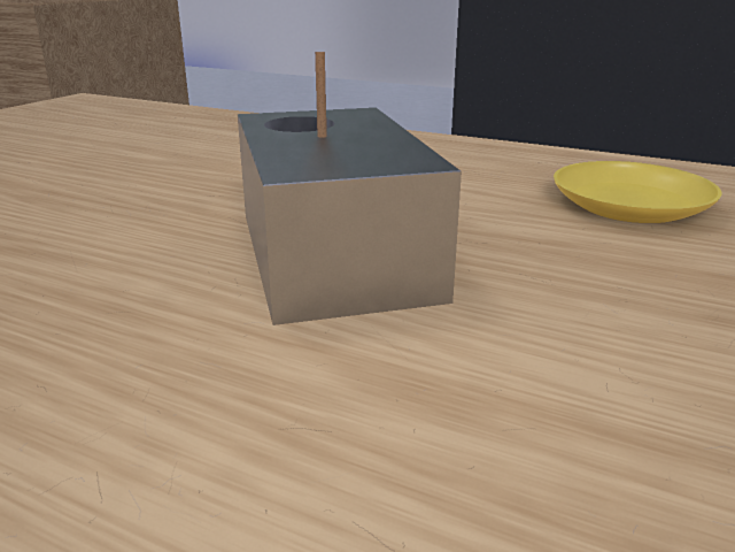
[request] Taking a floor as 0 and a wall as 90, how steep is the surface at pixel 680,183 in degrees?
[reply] 43
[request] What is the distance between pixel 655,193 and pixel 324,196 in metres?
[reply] 0.301
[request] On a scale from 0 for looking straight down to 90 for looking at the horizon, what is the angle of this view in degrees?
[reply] 64
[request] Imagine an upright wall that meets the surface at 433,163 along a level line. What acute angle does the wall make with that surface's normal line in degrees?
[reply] 0
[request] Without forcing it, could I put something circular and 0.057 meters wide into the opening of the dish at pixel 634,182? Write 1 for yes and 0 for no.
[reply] 1
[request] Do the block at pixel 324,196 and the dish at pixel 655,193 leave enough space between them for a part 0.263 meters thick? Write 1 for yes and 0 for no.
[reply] 0
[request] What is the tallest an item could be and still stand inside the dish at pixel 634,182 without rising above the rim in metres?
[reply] 0.013
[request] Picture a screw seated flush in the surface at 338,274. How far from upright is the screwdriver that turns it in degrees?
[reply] 90
